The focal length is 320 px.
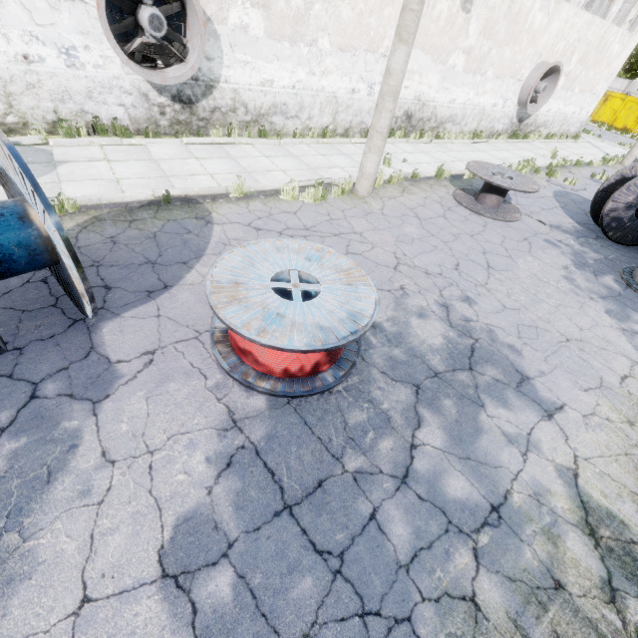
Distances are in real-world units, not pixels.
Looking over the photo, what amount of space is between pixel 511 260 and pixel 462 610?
268 inches

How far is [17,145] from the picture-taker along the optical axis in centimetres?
707

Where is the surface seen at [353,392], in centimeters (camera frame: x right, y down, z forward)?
(43, 91, 398)

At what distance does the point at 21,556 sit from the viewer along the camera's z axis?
2.40m

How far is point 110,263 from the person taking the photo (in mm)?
4887

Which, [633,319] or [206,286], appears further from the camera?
[633,319]

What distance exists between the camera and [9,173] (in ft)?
10.5

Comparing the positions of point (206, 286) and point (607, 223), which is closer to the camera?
point (206, 286)

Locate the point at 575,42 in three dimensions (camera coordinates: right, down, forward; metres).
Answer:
(12.79, -13.78, 15.89)

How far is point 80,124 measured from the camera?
7863mm

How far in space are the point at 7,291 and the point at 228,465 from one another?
3.79m

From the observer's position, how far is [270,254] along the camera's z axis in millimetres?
4250

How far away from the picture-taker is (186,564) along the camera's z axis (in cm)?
254

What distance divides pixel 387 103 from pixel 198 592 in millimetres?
8642

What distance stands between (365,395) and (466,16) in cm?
1513

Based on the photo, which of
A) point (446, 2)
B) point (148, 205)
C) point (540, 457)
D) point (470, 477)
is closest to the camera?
point (470, 477)

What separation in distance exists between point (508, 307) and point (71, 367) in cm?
677

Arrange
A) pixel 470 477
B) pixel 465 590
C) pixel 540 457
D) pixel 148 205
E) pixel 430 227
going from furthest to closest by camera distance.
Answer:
1. pixel 430 227
2. pixel 148 205
3. pixel 540 457
4. pixel 470 477
5. pixel 465 590

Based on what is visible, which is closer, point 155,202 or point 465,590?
point 465,590

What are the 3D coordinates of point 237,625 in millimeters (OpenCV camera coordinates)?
(-597, 2252, 2344)

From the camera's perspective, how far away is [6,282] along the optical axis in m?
4.27

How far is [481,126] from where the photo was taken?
16203 mm

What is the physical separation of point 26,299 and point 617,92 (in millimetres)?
48606
